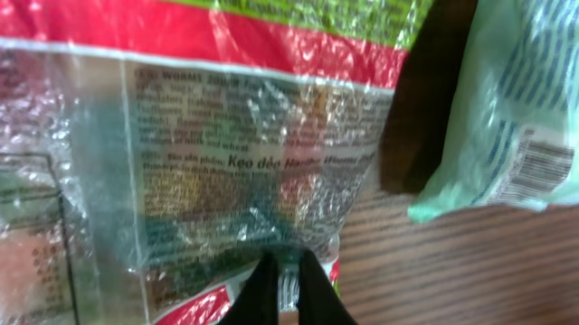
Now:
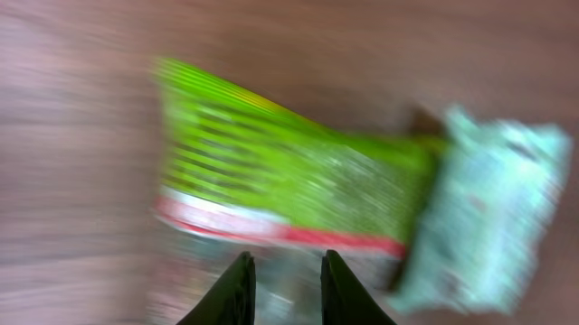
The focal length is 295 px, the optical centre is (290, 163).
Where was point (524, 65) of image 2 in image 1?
out of view
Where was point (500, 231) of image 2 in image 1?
out of view
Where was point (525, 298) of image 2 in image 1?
out of view
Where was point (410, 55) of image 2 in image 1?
out of view
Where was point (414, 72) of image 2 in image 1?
out of view
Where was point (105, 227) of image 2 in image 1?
out of view
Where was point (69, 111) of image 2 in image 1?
out of view
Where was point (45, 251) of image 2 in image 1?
out of view
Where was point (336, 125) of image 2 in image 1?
out of view
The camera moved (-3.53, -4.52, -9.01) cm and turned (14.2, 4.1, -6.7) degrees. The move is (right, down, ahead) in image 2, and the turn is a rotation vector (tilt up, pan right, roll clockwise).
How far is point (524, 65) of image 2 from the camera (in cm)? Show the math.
Match in image 1: out of view, so can't triangulate
Estimated depth ≈ 19.0 cm
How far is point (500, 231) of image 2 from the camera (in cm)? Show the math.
Match in image 1: out of view, so can't triangulate
Estimated depth ≈ 17.4 cm
